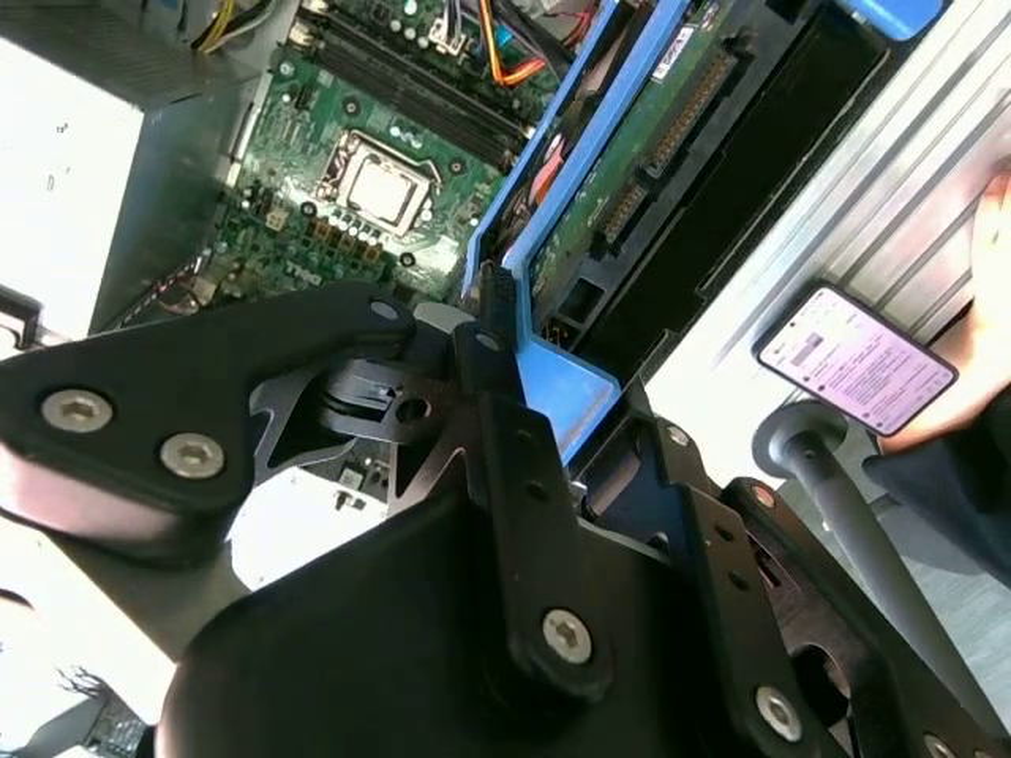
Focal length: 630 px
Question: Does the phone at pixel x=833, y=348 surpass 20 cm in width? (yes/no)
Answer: no

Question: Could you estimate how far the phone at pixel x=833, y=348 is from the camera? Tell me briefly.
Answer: I'd estimate 48.7 cm.

